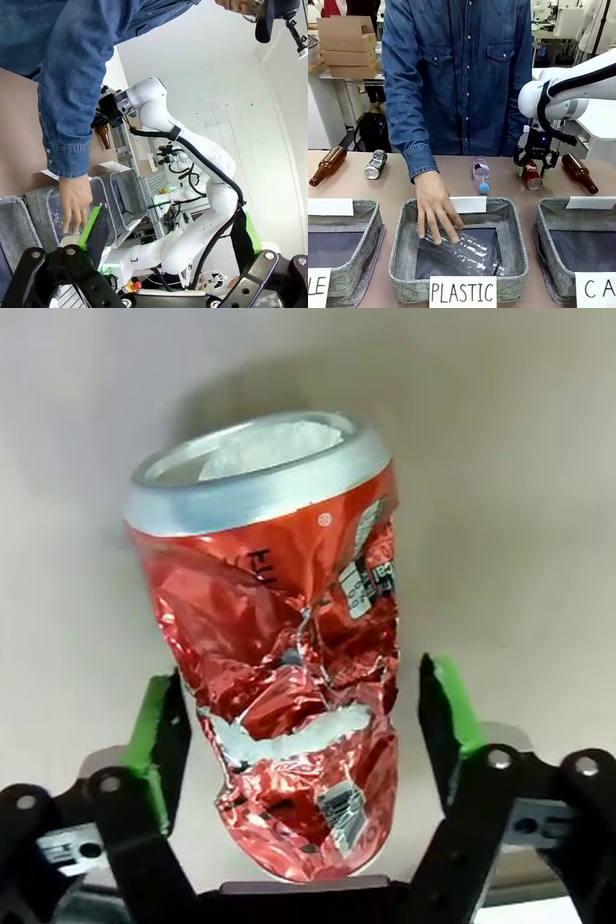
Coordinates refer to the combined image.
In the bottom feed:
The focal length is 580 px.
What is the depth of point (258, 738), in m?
0.120
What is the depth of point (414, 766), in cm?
20.2
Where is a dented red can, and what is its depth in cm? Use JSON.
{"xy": [274, 643], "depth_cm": 10.9}
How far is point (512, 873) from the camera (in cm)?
23.2
